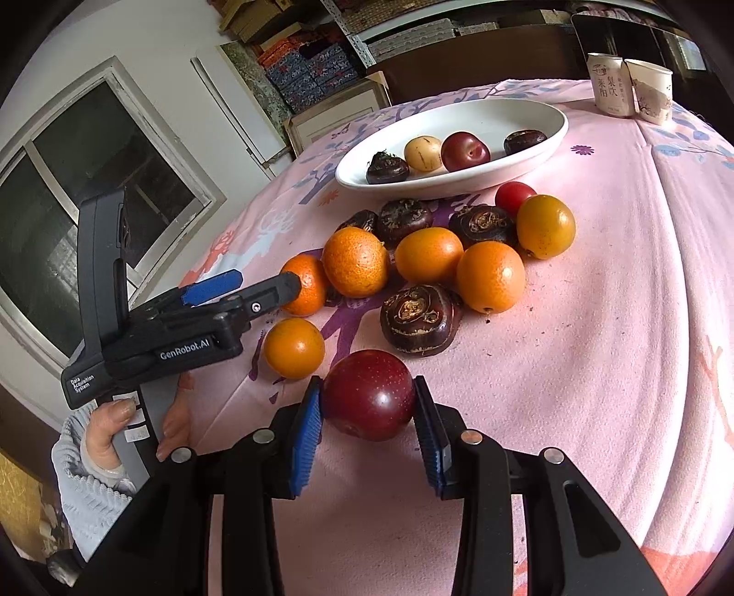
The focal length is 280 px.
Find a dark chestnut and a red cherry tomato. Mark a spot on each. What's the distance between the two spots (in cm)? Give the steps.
Dark chestnut: pixel (419, 319), depth ≈ 13.5 cm
Red cherry tomato: pixel (510, 195), depth ≈ 15.7 cm
Difference in the image plane ≈ 10.5 cm
Depth difference = 15.7 - 13.5 = 2.2 cm
Distance = sqrt(difference in the image plane^2 + depth difference^2) = sqrt(10.5^2 + 2.2^2) = 10.7 cm
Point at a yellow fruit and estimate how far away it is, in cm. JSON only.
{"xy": [546, 224], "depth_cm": 12.4}
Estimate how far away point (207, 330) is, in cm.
11.0
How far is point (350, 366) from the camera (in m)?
0.11
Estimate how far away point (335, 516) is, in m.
0.10
